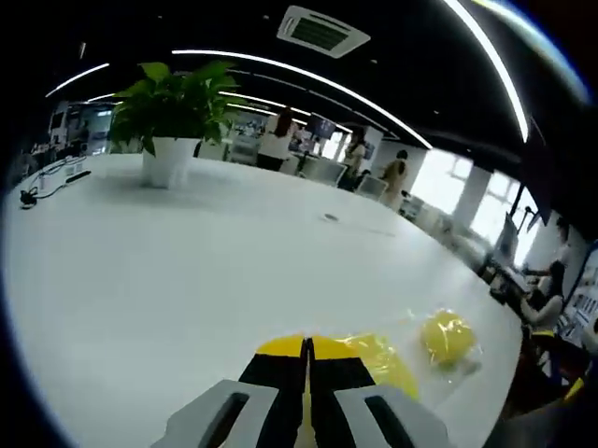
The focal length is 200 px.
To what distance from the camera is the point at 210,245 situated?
0.258 m

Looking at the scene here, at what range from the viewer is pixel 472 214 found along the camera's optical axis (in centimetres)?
345.7

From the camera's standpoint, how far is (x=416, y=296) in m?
0.318

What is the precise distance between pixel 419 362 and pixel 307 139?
3.594 m

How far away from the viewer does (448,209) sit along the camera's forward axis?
4009 mm

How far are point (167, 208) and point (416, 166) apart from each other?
600.9 centimetres

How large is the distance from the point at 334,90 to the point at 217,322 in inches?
204.73

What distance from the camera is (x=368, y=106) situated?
406.6cm

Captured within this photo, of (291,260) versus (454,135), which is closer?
(291,260)

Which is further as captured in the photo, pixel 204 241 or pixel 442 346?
pixel 204 241

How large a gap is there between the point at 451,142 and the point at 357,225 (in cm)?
502.2

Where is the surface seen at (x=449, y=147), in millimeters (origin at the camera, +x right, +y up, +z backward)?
(3762, 2573, -3830)

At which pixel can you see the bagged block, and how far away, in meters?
(447,337), 0.175 meters

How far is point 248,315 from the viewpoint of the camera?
180 mm

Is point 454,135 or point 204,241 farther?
point 454,135

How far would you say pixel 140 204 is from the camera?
27.4cm

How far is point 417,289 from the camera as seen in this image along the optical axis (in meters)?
0.344

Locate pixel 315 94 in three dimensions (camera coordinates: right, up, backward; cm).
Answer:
(16.7, 397.0, -416.2)
